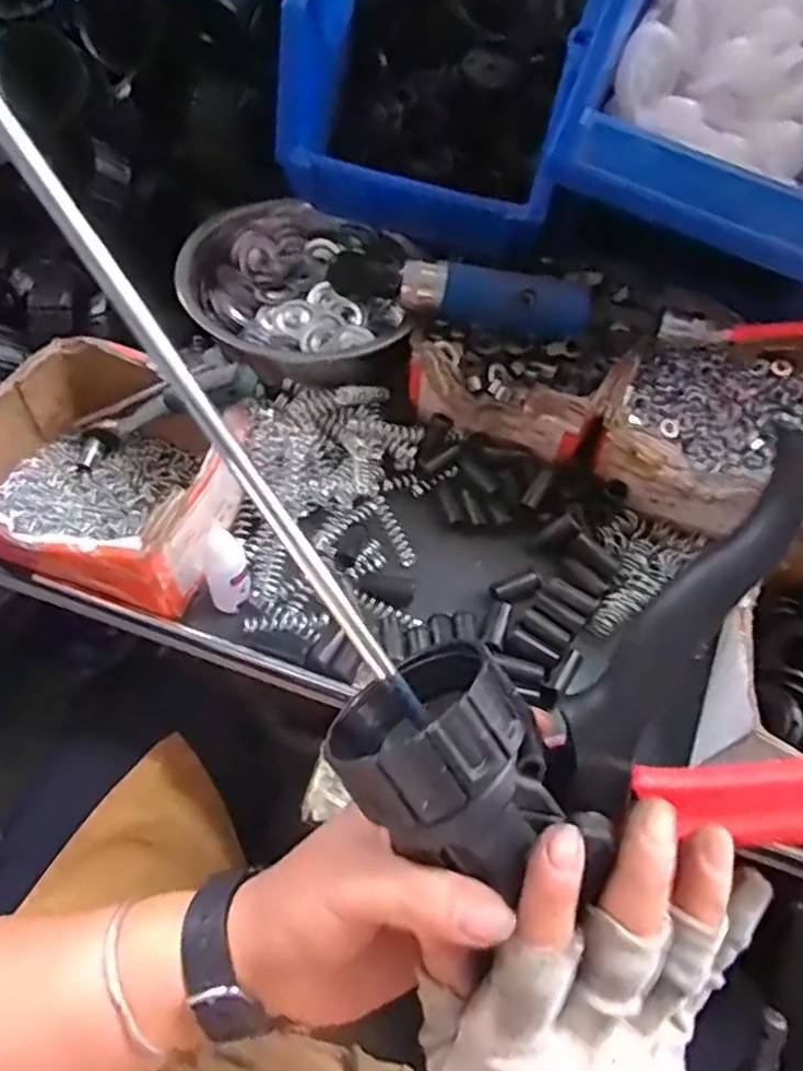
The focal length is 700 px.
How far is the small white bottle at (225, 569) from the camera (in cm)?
42.5
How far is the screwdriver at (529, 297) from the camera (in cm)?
47.7
